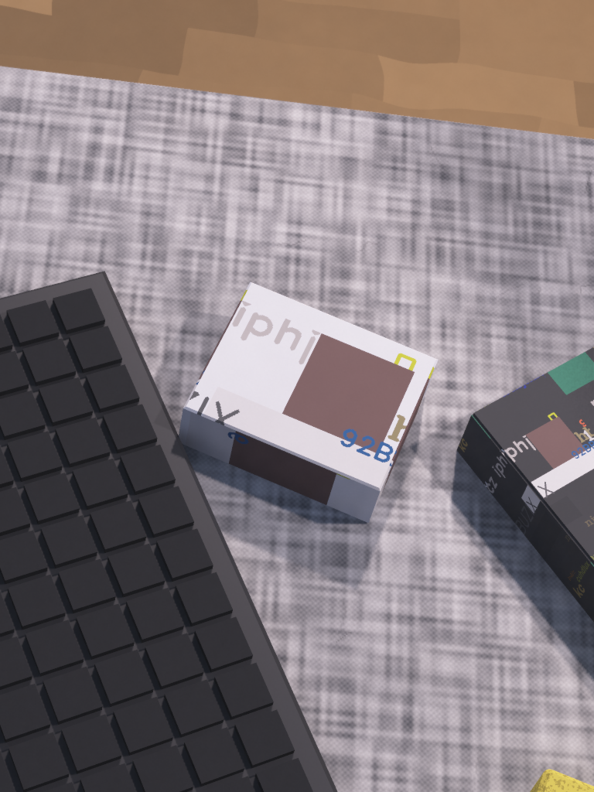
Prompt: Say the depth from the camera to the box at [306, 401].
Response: 70.8 cm

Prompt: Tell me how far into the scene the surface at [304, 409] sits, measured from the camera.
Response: 70.6 cm

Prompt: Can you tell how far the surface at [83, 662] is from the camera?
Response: 65.3 cm

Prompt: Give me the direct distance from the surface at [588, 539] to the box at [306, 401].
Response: 11.9 cm

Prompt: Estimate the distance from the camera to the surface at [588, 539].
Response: 69.2 cm

